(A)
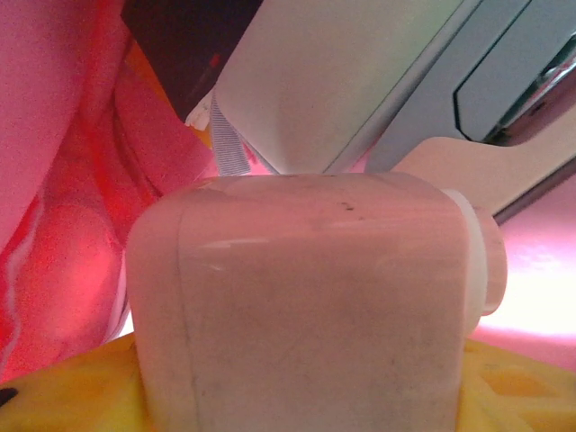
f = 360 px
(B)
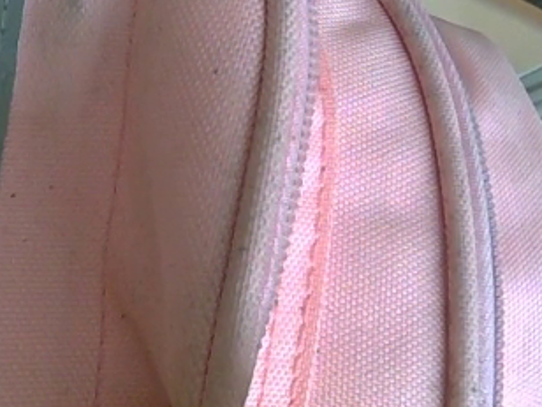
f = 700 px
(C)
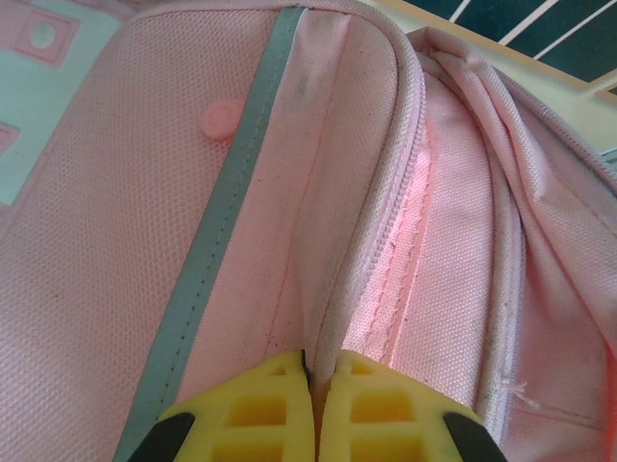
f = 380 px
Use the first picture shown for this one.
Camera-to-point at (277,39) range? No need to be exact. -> The depth is 0.14 m.
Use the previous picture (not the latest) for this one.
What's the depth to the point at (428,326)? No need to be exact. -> I'd say 0.12 m.
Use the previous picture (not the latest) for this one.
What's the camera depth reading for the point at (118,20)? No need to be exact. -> I'd estimate 0.11 m.
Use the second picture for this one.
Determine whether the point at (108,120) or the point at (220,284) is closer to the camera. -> That would be the point at (220,284).
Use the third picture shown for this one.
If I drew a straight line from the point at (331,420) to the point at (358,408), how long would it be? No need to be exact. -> 0.01 m or so.
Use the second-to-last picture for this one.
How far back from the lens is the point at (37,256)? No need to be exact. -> About 0.10 m from the camera.
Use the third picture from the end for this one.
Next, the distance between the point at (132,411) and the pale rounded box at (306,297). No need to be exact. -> I'd say 0.04 m.
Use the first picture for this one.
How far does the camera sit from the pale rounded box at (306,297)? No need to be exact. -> I'd estimate 0.06 m.
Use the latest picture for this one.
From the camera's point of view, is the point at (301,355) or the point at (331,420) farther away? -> The point at (301,355) sits farther back.
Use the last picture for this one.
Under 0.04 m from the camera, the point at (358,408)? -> no
